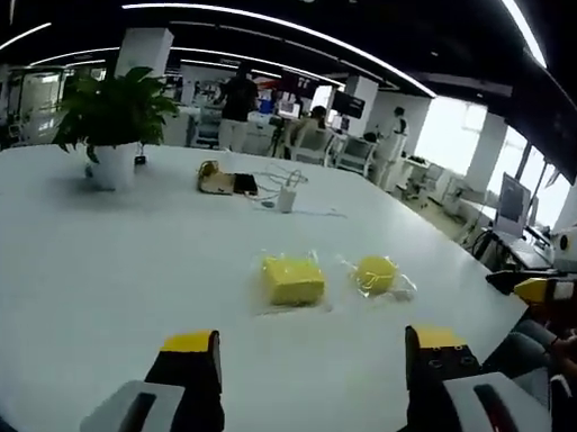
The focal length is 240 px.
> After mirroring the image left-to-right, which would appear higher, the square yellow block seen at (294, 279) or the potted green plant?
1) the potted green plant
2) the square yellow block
1
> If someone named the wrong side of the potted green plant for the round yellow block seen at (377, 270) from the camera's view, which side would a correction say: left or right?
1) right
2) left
1
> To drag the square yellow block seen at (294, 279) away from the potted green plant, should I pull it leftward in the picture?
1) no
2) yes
1
